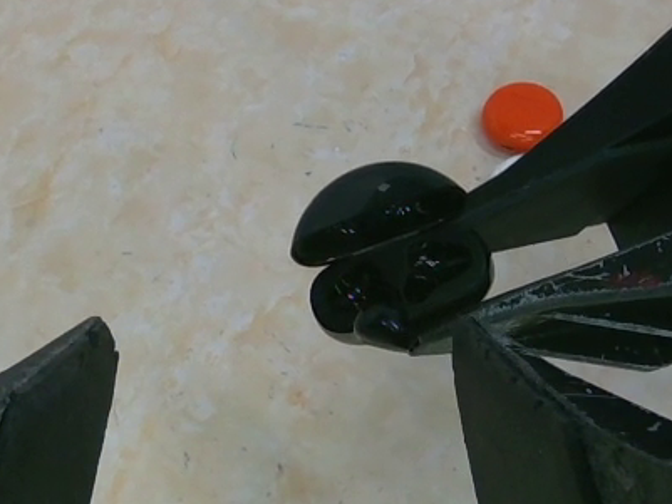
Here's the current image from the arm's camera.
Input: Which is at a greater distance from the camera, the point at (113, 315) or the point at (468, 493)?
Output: Looks like the point at (113, 315).
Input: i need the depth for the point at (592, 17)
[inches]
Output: Maybe 18.5 inches.
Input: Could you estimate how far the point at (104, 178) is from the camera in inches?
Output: I'd estimate 17.9 inches.
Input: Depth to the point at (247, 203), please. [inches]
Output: 17.0 inches or so.
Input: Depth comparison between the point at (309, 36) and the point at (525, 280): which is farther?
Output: The farther one is the point at (309, 36).
